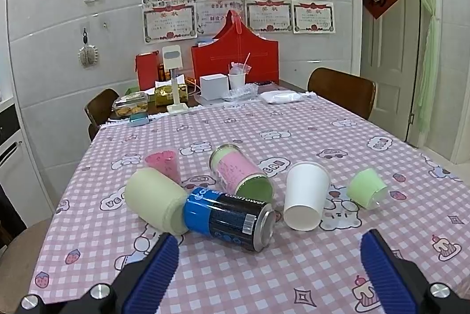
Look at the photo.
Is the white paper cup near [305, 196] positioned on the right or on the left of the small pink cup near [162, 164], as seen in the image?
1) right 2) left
1) right
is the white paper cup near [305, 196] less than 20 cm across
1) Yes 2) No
1) Yes
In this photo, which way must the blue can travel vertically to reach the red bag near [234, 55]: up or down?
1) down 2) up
2) up
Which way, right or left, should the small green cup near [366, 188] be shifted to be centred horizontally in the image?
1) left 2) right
1) left
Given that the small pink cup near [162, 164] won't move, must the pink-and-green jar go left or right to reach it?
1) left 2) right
1) left
